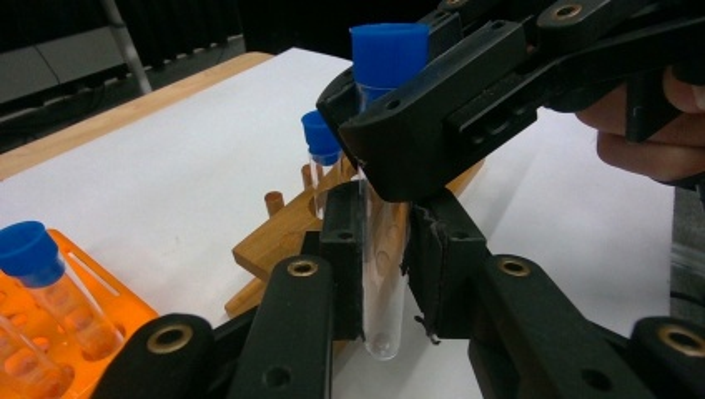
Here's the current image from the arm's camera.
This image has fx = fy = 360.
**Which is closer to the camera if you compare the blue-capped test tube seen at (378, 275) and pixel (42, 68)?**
The blue-capped test tube seen at (378, 275)

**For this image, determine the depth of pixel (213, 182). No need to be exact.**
32 cm

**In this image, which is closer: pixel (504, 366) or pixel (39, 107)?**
Pixel (504, 366)

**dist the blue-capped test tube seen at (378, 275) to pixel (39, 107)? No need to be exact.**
231 cm

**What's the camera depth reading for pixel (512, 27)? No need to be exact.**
7 cm

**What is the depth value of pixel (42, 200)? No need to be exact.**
31 cm

